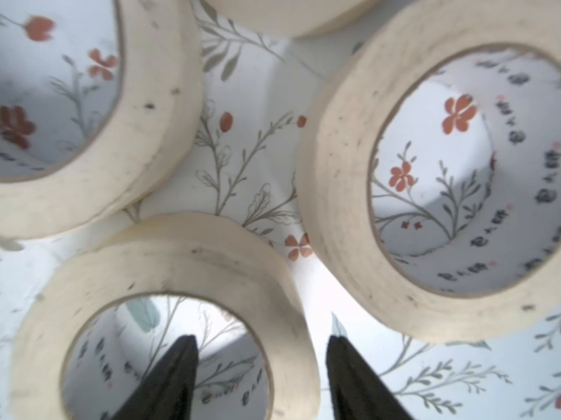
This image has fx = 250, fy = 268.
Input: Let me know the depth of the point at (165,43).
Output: I'd say 7.2 cm.
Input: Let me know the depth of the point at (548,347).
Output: I'd say 15.6 cm.
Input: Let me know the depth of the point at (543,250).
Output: I'd say 10.1 cm.
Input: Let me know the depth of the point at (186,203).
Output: I'd say 11.6 cm.
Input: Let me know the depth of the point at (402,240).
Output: I'd say 13.2 cm.
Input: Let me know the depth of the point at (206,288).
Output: I'd say 8.9 cm.
